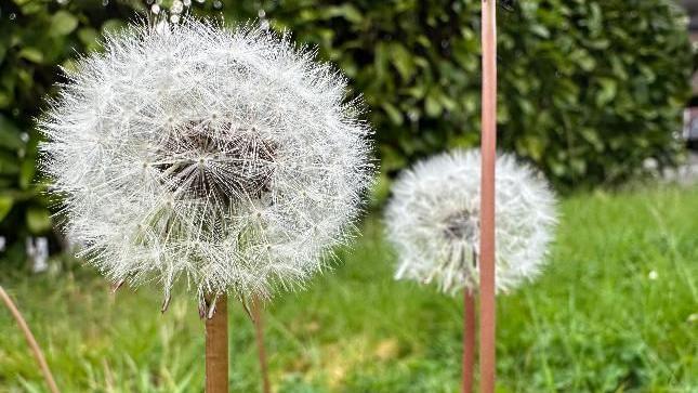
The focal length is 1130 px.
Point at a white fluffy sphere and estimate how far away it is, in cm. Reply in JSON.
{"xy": [206, 158], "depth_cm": 16.2}
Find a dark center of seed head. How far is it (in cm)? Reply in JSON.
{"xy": [216, 161], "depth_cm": 16.2}
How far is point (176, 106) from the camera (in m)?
0.165
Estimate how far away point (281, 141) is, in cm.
16.9
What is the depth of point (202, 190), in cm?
16.5
